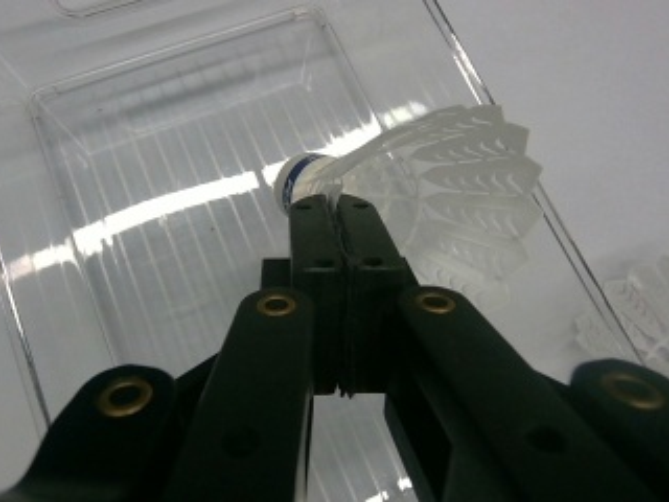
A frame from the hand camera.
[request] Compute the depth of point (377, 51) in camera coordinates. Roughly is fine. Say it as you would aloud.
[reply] Twenty-four centimetres
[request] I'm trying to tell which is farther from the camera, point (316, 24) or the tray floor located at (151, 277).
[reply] Point (316, 24)
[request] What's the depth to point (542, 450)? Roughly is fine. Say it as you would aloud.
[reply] Five centimetres
